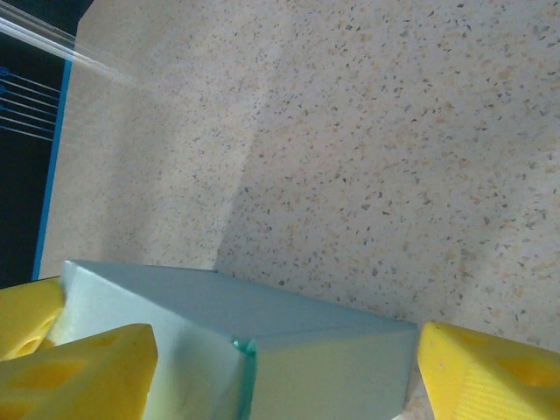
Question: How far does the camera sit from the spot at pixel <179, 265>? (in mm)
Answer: Roughly 291 millimeters.

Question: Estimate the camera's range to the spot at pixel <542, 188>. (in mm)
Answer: Roughly 131 millimeters.

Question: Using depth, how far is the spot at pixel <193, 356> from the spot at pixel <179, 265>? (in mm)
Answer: Roughly 207 millimeters.

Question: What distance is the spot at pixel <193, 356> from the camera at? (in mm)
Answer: Roughly 94 millimeters.

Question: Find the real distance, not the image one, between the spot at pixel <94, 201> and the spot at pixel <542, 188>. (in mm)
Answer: Roughly 477 millimeters.

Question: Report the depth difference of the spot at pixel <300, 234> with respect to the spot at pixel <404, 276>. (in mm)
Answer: Roughly 47 millimeters.

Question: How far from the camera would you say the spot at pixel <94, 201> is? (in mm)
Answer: Roughly 455 millimeters.

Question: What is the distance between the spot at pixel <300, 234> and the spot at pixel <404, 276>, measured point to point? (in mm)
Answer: Roughly 68 millimeters.

